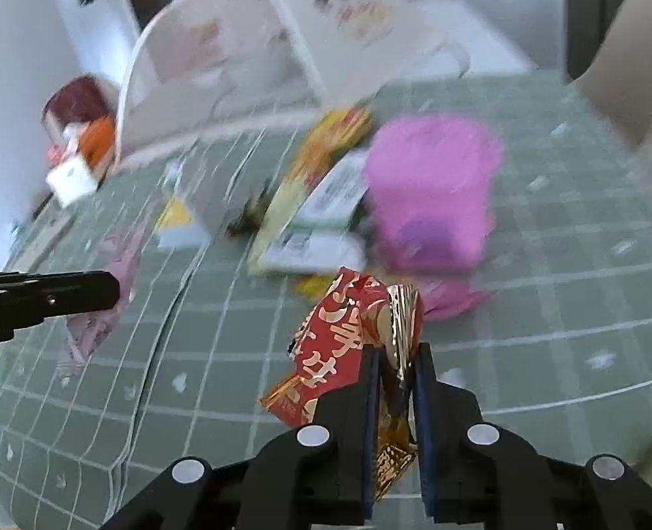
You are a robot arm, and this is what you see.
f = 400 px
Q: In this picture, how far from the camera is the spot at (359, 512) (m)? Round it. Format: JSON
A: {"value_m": 0.07}
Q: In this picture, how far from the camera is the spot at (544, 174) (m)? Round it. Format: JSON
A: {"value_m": 0.34}
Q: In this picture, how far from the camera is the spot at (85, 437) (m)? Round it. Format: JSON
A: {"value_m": 0.27}
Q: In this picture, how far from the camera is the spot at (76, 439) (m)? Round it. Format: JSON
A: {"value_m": 0.27}
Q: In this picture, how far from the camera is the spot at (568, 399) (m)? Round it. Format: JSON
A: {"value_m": 0.20}
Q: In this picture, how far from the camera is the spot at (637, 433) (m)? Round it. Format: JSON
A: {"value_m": 0.16}
